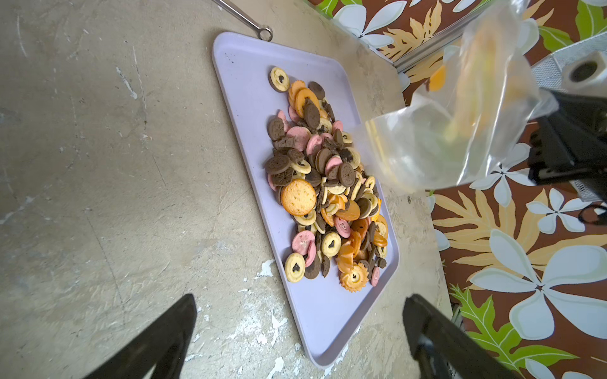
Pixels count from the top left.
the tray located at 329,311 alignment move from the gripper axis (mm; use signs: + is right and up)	(37, -175)
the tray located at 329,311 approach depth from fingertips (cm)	11.9
